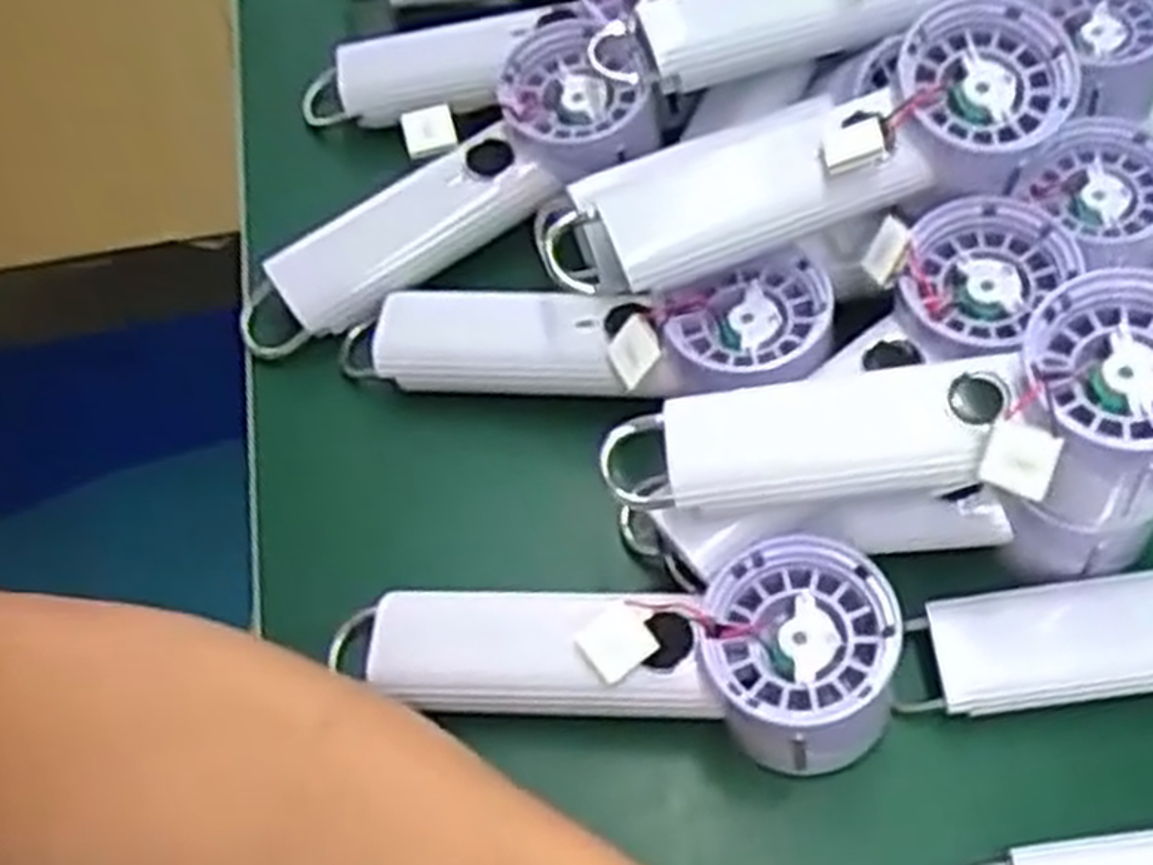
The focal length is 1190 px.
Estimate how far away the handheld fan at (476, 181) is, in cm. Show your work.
Edges: (243, 307), (648, 63)
Actual size: about 19.4 cm
Apparent size = sqrt((648 - 243)^2 + (307 - 63)^2) = 473 px
Distance from the camera = focal length * actual size / apparent size = 1190 * 19.4 / 473 = 48.8 cm
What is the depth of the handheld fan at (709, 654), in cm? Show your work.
Edges: (338, 628), (888, 725)
Actual size: about 18.5 cm
Apparent size = sqrt((888 - 338)^2 + (725 - 628)^2) = 558 px
Distance from the camera = focal length * actual size / apparent size = 1190 * 18.5 / 558 = 39.5 cm
